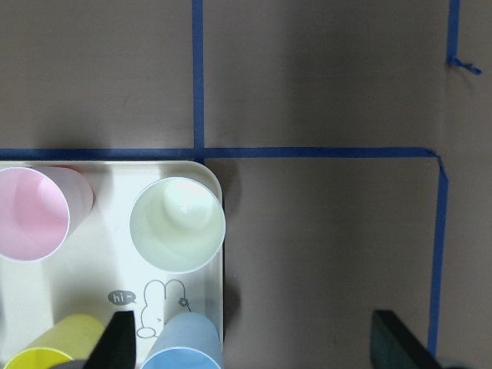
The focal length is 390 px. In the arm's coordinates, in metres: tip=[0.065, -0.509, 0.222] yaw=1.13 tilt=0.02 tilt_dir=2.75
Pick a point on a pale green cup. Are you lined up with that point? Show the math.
Pale green cup: pixel (177, 224)
Spot straight below the gripper: (241, 216)
Gap right in the image ≈ -0.064 m
Gap up in the image ≈ -0.007 m
Image right, in the arm's axes = (cos(yaw), sin(yaw)) = (cos(1.13), sin(1.13)) = (0.427, 0.904)
Image up, in the arm's axes = (-sin(yaw), cos(yaw)) = (-0.904, 0.427)
Move = gap right × image right + gap up × image up = -0.064 × (0.427, 0.904) + (-0.007) × (-0.904, 0.427) = (-0.021, -0.061) m
Target = tip + move = (0.065, -0.509) + (-0.021, -0.061) = (0.044, -0.570) m
Distance to move = √((-0.021)² + (-0.061)²) = 0.065 m
Lined up (within 0.02 m)? 0.065 ≥ 0.02, so no
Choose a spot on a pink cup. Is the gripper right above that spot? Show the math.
Pink cup: pixel (22, 214)
Spot straight below the gripper: (241, 216)
Gap right in the image ≈ -0.199 m
Gap up in the image ≈ 0.012 m
Image right, in the arm's axes = (cos(yaw), sin(yaw)) = (cos(1.13), sin(1.13)) = (0.427, 0.904)
Image up, in the arm's axes = (-sin(yaw), cos(yaw)) = (-0.904, 0.427)
Move = gap right × image right + gap up × image up = -0.199 × (0.427, 0.904) + 0.012 × (-0.904, 0.427) = (-0.096, -0.175) m
Target = tip + move = (0.065, -0.509) + (-0.096, -0.175) = (-0.031, -0.684) m
Distance to move = √((-0.096)² + (-0.175)²) = 0.200 m
Lined up (within 0.02 m)? 0.200 ≥ 0.02, so no
